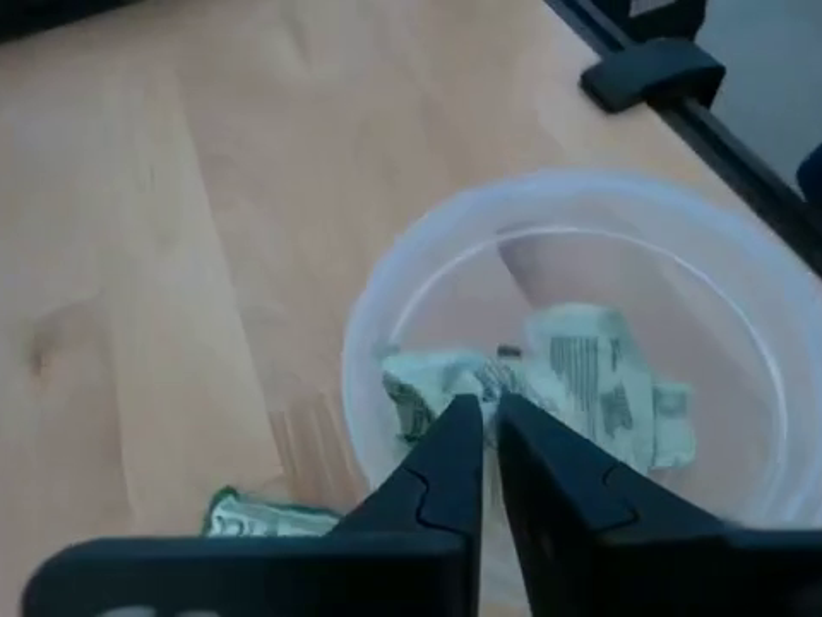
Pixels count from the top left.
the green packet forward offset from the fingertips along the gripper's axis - 0.03 m
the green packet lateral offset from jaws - left 0.06 m
